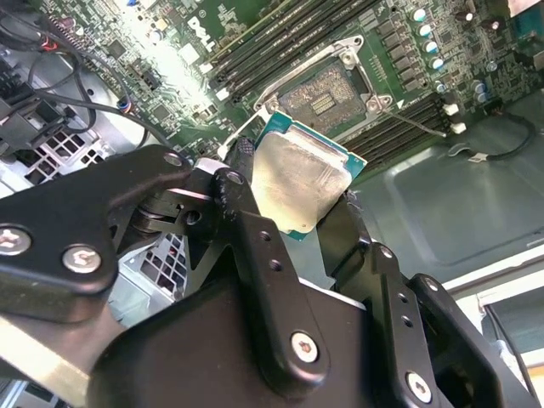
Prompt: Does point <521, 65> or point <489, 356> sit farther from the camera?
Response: Point <521, 65>

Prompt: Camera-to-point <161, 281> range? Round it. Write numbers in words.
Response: Thirteen inches

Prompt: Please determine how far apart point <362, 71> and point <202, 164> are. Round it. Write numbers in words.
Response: Eight inches

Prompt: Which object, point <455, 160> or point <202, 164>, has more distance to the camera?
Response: Point <455, 160>

